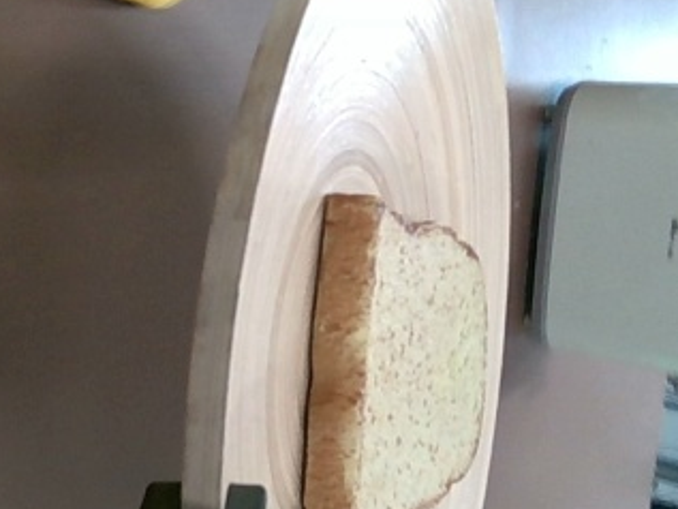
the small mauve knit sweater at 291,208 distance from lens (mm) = no small mauve knit sweater in view
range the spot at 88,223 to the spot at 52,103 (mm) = 51
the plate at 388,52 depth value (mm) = 264
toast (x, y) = 409,368
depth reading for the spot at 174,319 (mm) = 377
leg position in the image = not found
